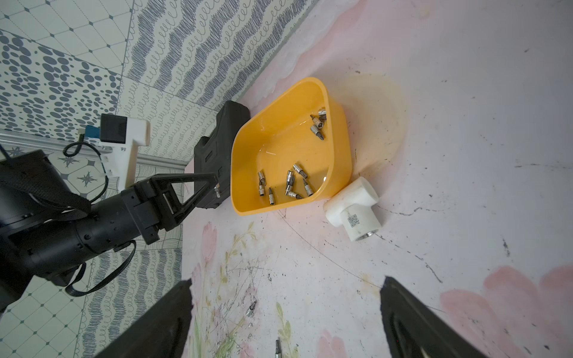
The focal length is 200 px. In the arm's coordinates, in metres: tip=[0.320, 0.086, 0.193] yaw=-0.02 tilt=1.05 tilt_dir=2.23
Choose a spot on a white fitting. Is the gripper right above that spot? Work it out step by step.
White fitting: at (349, 211)
Going straight down, the gripper lands at: (412, 261)
Offset right in the image ≈ -0.046 m
Offset up in the image ≈ 0.049 m
Image right, in the arm's axes = (cos(yaw), sin(yaw)) = (cos(-0.02), sin(-0.02)) = (1.000, -0.020)
Image up, in the arm's axes = (-sin(yaw), cos(yaw)) = (0.020, 1.000)
Move = offset right * image right + offset up * image up = -0.046 * (1.000, -0.020) + 0.049 * (0.020, 1.000) = (-0.045, 0.050) m
New position = tip + move = (0.320, 0.086) + (-0.045, 0.050) = (0.275, 0.136) m
Distance to move = sqrt((-0.045)^2 + 0.050^2) = 0.067 m
Lined up (within 0.02 m)? 0.067 >= 0.02, so no
